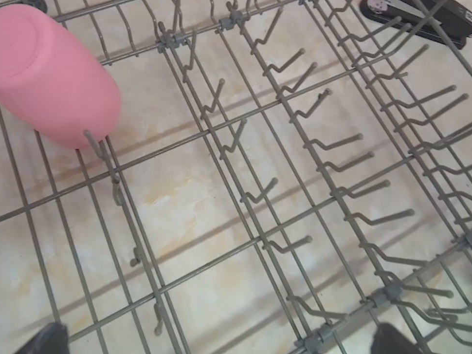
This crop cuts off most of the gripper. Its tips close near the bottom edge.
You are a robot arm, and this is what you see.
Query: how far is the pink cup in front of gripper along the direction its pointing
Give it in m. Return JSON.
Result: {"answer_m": 0.152}
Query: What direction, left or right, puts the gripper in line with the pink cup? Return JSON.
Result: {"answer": "left"}
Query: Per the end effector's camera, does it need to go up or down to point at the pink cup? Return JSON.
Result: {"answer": "up"}
